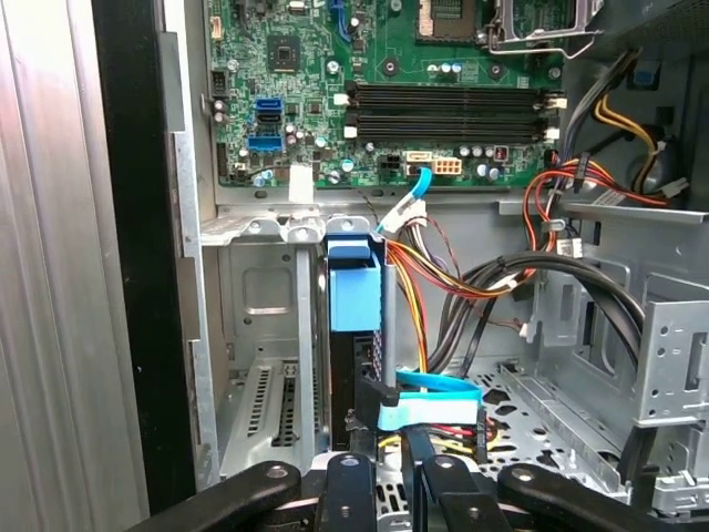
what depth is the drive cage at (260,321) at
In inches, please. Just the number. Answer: 13.3
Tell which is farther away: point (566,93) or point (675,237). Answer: point (566,93)
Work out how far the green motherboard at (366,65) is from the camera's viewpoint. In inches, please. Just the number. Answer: 11.7
